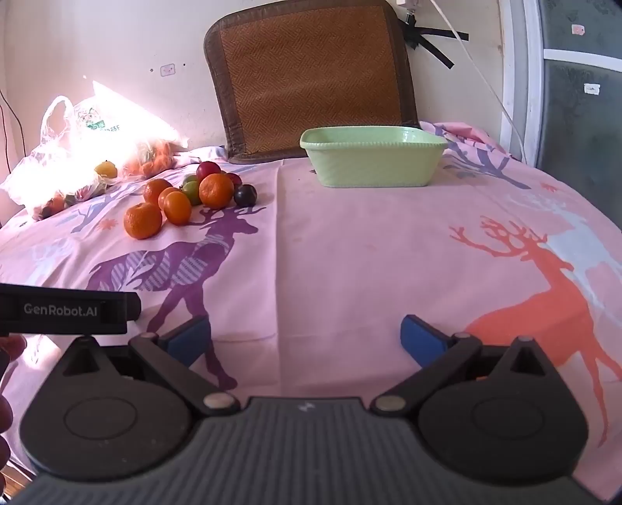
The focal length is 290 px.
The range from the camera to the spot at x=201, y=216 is 29.0 cm.
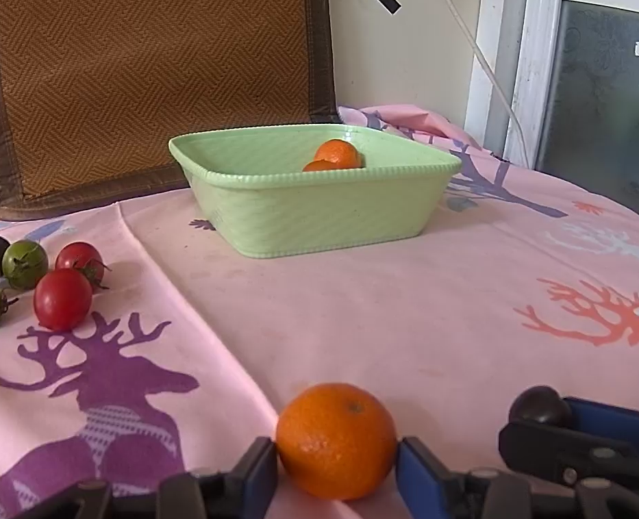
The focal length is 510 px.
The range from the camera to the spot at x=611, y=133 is 56.0 cm.
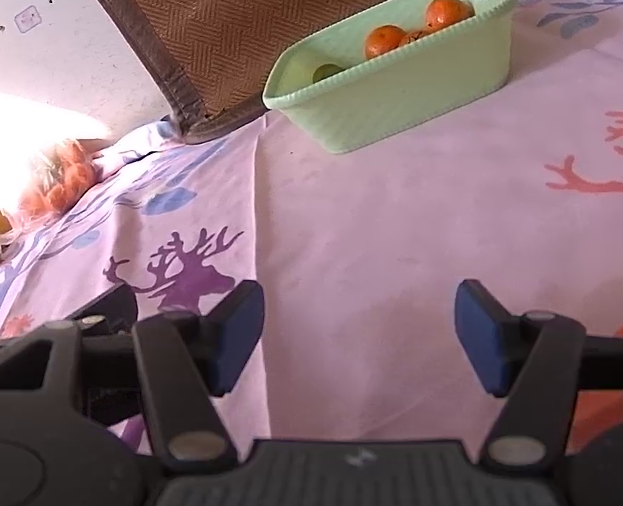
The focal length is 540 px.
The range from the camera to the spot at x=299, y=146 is 38.7 cm.
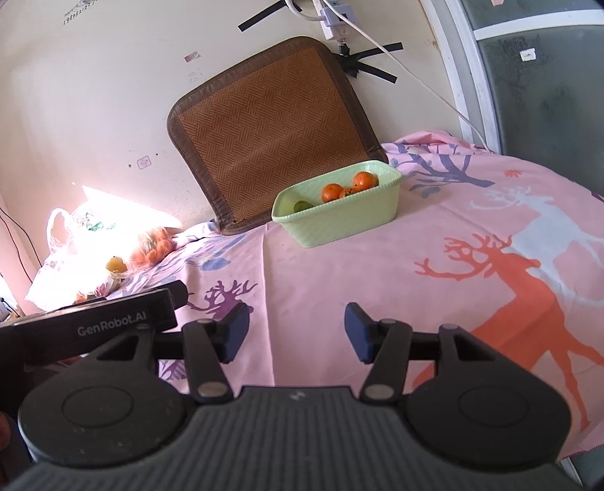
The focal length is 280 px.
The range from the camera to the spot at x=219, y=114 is 52.6 cm.
